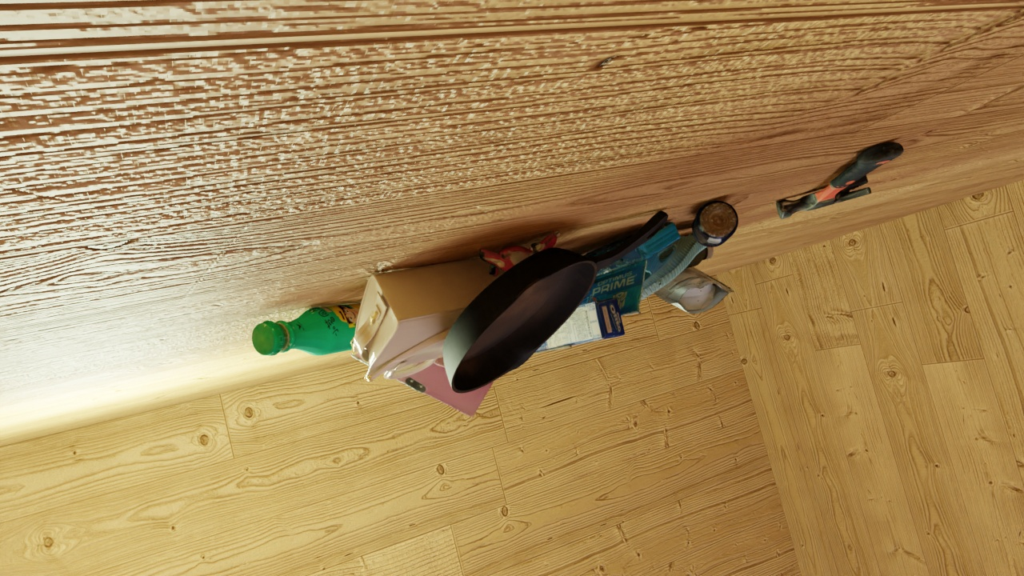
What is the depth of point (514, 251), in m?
0.868
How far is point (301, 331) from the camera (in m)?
0.988
